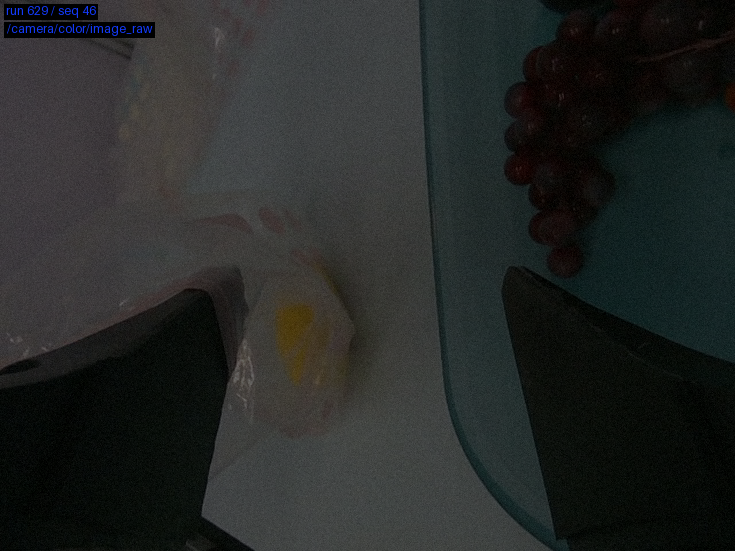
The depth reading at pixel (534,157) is 25.3 cm.
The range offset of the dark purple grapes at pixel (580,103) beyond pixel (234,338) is 9.0 cm.
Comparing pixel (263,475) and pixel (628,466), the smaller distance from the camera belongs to pixel (628,466).
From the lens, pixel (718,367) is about 6.7 cm away.
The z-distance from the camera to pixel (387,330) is 35.7 cm.
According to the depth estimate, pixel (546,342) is 10.8 cm from the camera.
